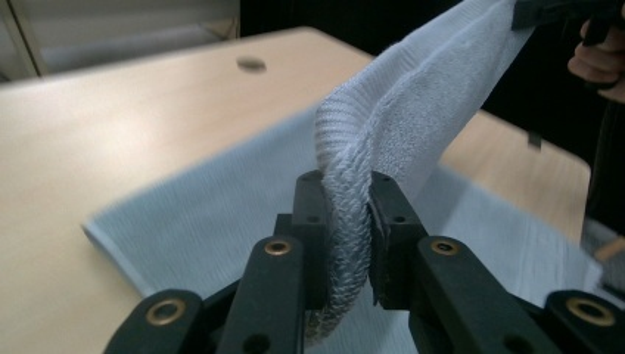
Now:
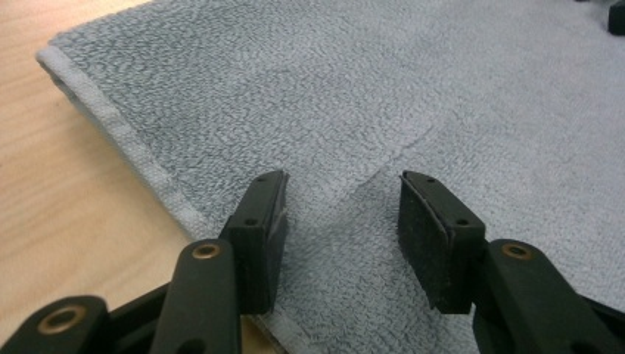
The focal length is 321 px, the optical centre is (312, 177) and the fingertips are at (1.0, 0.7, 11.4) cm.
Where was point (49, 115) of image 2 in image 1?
[79, 255]
